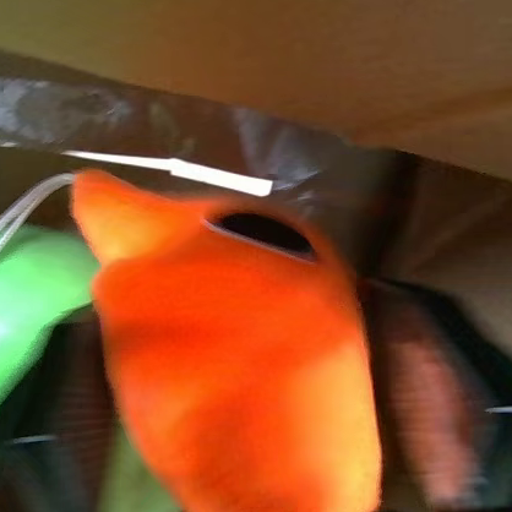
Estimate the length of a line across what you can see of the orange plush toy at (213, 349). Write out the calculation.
Real span ~ 4.7 cm
Endpoints: (106, 373), (363, 318)
Span in the image = sqrt((363 - 106)**2 + (373 - 318)**2) = 263 px
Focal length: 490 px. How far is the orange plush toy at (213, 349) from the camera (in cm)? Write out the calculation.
Distance from the camera = focal length * real span / span in the image = 490 * 4.7 / 263 = 8.8 cm
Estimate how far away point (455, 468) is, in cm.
7.2
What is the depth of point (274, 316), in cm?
8.8
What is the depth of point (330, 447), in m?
0.080
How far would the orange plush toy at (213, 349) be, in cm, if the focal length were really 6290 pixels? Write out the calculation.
Distance from the camera = focal length * real span / span in the image = 6290 * 4.7 / 263 = 112.4 cm
